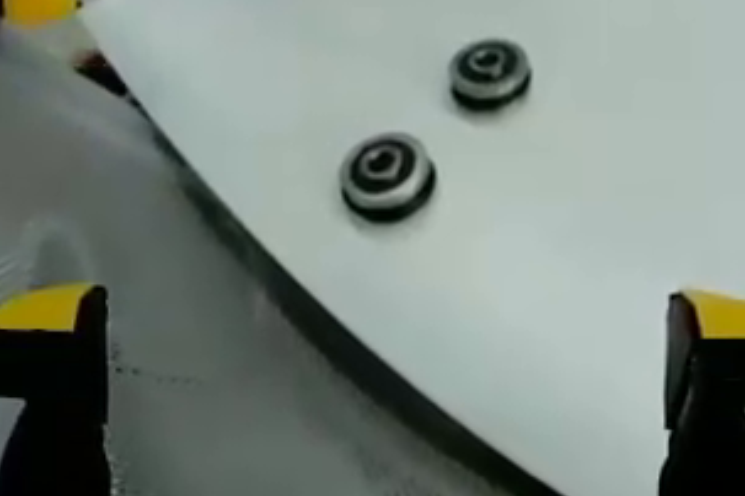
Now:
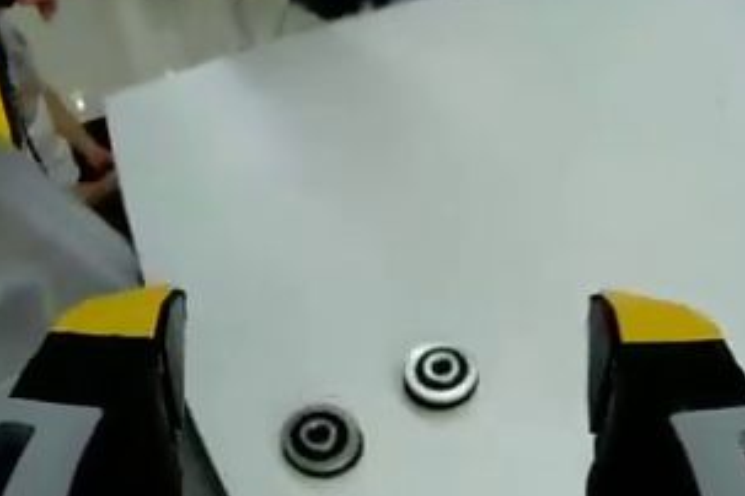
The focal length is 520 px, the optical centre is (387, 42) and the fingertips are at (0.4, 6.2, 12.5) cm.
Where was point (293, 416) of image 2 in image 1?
[350, 153]
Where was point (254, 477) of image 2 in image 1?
[320, 249]
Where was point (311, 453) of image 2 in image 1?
[376, 185]
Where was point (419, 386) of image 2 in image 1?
[468, 85]
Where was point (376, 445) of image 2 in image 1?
[443, 166]
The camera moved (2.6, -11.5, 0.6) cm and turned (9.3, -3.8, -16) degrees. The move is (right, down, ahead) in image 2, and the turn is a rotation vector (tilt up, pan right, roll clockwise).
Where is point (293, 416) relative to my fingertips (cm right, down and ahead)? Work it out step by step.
In image 1: (350, 153)
Lens distortion: too large to triangulate
Estimated depth ≈ 22.7 cm
Right of the camera ≈ -5.1 cm
Down from the camera ≈ 20.4 cm
From the fingertips = (right, down, depth) - fingertips = (-5.1, 20.4, 22.7) - (0.4, 6.2, 12.5) = (-5.5, 14.2, 10.2) cm
Is that point where the fingertips would close? no
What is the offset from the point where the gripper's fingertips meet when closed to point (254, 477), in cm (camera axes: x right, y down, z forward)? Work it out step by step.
In image 1: (320, 249)
Lens distortion: too large to triangulate
Estimated depth ≈ 20.2 cm
Right of the camera ≈ -7.2 cm
Down from the camera ≈ 23.7 cm
From the fingertips = (right, down, depth) - fingertips = (-7.2, 23.7, 20.2) - (0.4, 6.2, 12.5) = (-7.6, 17.5, 7.7) cm
Is that point where the fingertips would close? no
